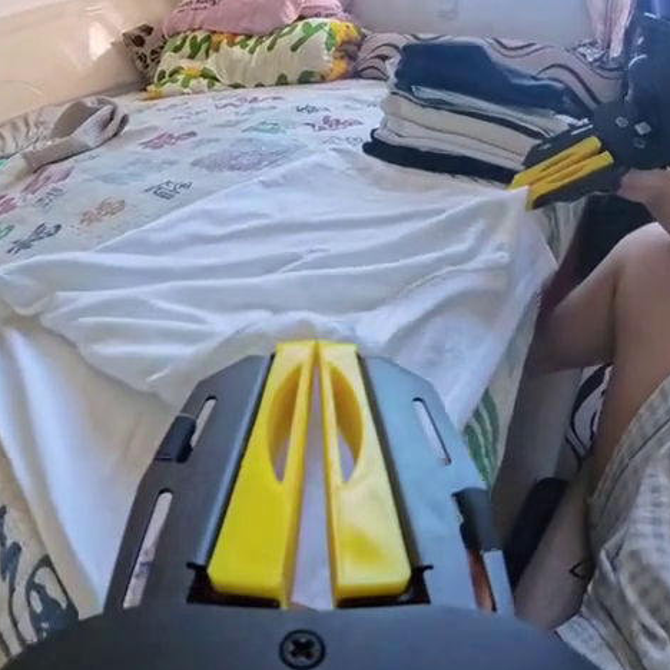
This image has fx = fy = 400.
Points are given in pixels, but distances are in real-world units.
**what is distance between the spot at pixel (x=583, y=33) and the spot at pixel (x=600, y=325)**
Around 163.4 centimetres

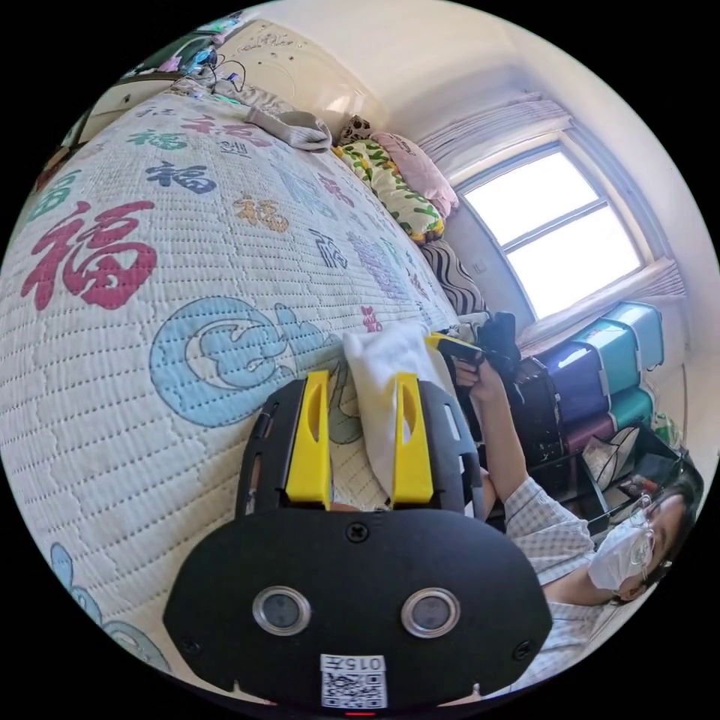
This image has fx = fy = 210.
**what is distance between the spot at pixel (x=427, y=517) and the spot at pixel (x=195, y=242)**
Around 24.1 centimetres

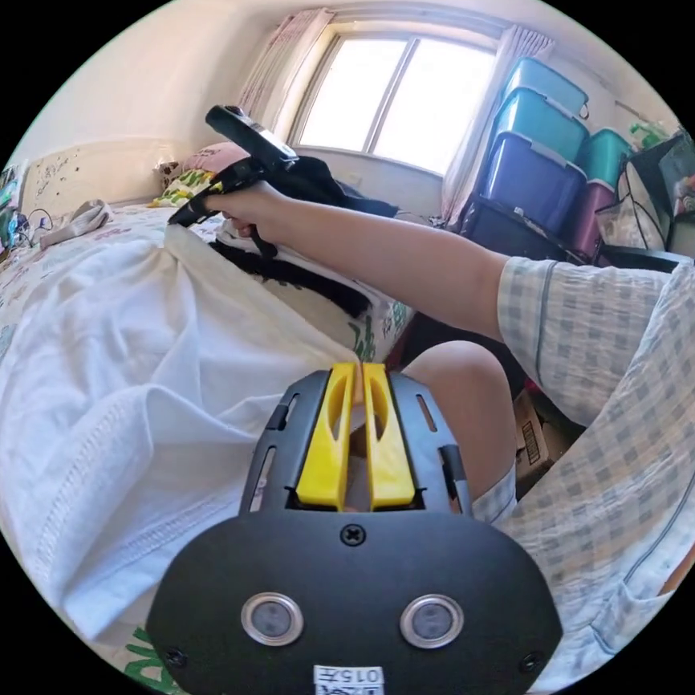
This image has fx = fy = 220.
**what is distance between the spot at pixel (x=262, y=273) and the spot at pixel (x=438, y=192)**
Around 160.6 centimetres

